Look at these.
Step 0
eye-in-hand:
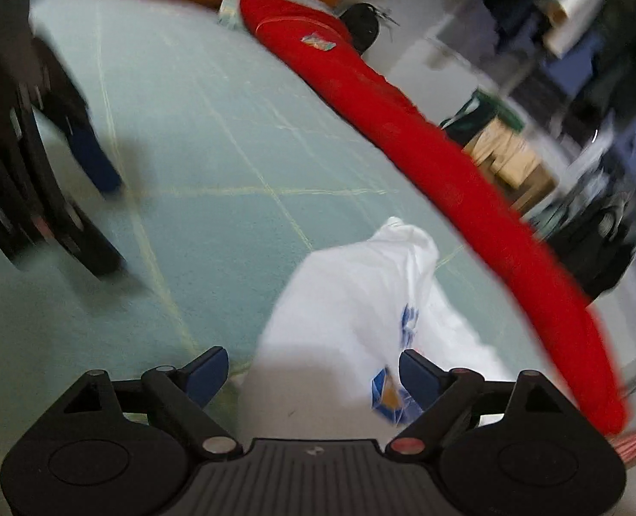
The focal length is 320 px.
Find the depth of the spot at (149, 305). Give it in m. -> 0.169
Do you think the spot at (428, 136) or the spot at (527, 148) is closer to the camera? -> spot at (428, 136)
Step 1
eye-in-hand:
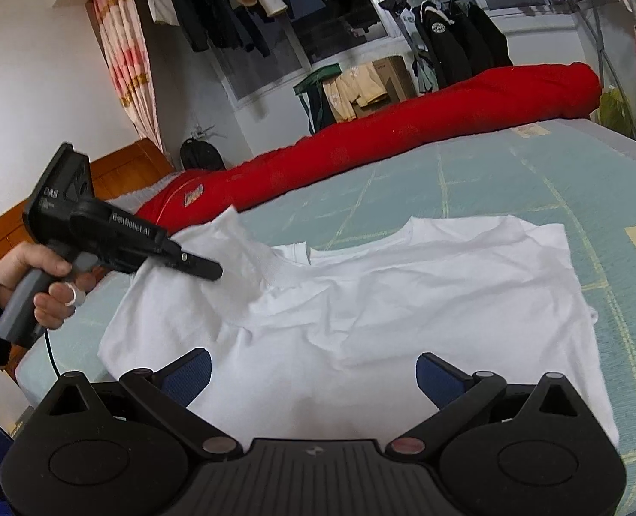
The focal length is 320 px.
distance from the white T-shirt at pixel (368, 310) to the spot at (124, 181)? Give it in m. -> 1.802
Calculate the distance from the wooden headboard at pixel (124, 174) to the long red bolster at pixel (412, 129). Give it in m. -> 1.609
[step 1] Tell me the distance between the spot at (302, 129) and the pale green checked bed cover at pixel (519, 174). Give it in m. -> 2.662
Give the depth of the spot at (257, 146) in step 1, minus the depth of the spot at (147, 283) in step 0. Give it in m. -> 2.838
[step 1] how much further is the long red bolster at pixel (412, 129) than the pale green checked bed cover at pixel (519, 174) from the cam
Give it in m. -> 0.351
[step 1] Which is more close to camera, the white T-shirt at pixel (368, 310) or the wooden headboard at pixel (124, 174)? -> white T-shirt
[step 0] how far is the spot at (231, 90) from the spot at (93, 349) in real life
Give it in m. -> 0.455
